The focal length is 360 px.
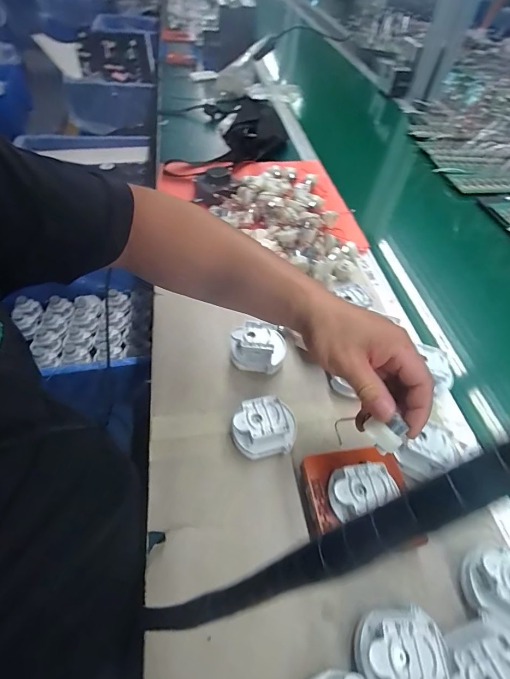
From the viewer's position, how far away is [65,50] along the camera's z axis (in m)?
1.690

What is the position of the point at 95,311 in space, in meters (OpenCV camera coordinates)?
(-0.429, -0.074, 0.979)

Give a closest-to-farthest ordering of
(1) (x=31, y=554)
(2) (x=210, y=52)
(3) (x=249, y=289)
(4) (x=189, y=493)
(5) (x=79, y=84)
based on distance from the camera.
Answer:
1. (1) (x=31, y=554)
2. (3) (x=249, y=289)
3. (4) (x=189, y=493)
4. (2) (x=210, y=52)
5. (5) (x=79, y=84)

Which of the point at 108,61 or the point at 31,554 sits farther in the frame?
the point at 108,61

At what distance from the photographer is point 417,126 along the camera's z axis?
111.6 centimetres

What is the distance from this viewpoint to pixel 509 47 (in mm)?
1825

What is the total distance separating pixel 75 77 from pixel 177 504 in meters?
1.984

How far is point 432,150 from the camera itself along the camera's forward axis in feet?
3.232

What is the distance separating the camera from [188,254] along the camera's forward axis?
1.189ft

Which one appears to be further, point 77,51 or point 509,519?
point 77,51

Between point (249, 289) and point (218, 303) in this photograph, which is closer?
point (249, 289)

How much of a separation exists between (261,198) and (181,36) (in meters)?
1.102

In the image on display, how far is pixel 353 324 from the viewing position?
30.0 centimetres

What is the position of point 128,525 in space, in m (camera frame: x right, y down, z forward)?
(-0.130, 0.193, 0.371)

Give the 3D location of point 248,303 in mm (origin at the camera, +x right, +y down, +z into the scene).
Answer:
(-6, -34, 344)

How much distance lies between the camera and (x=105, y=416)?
1.989 ft

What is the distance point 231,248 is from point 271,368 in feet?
0.566

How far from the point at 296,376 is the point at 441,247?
0.837 metres

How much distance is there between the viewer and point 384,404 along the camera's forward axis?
288mm

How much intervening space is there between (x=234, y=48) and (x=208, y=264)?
4.174 feet

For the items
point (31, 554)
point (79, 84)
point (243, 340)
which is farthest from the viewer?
point (79, 84)

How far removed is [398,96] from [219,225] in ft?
4.086

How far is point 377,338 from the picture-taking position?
29.2 cm
